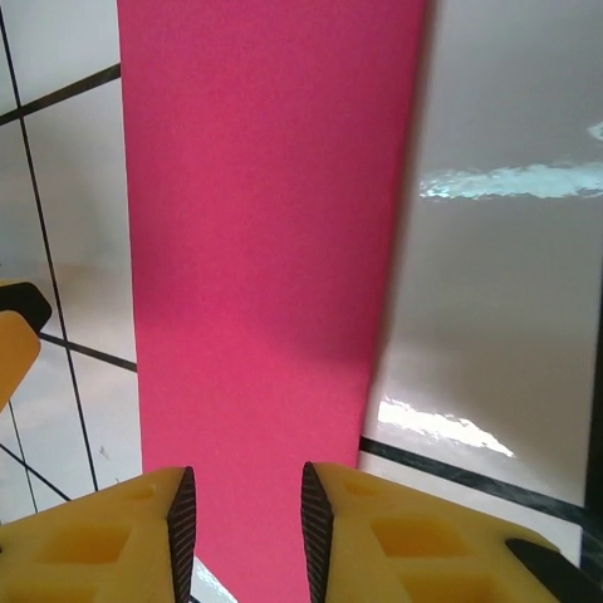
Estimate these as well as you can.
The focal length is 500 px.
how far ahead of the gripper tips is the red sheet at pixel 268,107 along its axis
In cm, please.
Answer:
5.5 centimeters
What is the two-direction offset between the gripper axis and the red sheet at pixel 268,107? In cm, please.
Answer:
0.5 centimeters right, then 6.3 centimeters up
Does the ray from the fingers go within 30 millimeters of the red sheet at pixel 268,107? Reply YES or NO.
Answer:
NO
